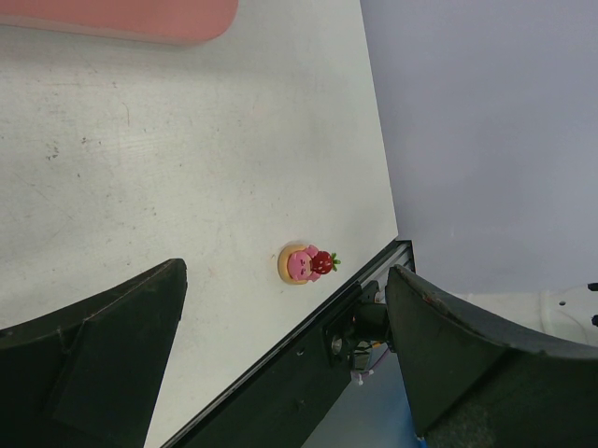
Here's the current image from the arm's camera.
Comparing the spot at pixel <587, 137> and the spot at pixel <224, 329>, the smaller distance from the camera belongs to the spot at pixel <224, 329>.
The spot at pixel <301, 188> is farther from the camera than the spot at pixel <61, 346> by 450 mm.
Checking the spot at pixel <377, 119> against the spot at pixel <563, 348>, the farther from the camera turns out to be the spot at pixel <377, 119>.
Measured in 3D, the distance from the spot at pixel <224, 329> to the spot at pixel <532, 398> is 365 mm.
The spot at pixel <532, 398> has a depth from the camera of 57 mm.
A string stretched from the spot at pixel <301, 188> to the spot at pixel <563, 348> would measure 464 mm.
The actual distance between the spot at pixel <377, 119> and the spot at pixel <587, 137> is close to 363 mm.
